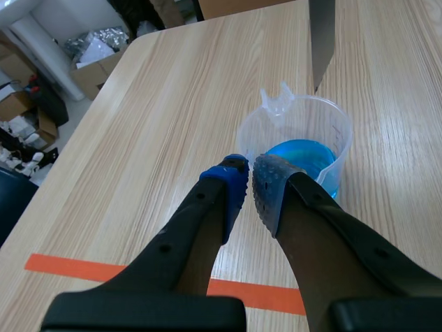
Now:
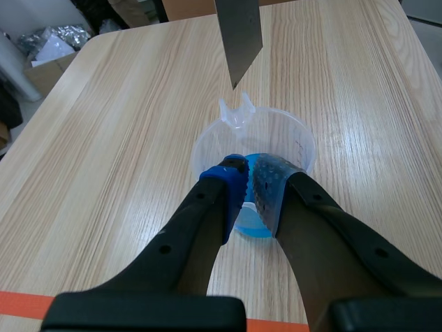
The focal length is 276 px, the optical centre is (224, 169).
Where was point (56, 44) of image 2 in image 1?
[98, 46]
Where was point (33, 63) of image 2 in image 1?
[77, 65]
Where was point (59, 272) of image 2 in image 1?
[116, 244]
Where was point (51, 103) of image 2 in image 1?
[102, 98]
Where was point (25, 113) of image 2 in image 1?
[71, 112]
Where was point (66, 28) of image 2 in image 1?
[107, 31]
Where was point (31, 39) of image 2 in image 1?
[76, 43]
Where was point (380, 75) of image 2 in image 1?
[420, 63]
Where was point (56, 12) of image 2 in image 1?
[98, 16]
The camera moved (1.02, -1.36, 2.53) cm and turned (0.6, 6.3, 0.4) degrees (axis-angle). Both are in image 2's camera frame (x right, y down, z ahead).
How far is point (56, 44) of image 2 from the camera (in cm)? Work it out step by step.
Same point in image 1: (98, 46)
Lens distortion: small
With the camera's turn undone = (98, 46) rotated by (-0.6, -6.3, -0.4) degrees = (59, 43)
Parallax in x = 59 - 56 = 3 px, too small to triangulate
Depth by eye ≈ 198.1 cm
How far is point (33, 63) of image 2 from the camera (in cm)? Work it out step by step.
Same point in image 1: (77, 65)
Lens distortion: small
With the camera's turn undone = (77, 65) rotated by (-0.6, -6.3, -0.4) degrees = (35, 62)
Parallax in x = 35 - 33 = 2 px, too small to triangulate
Depth by eye ≈ 193.6 cm
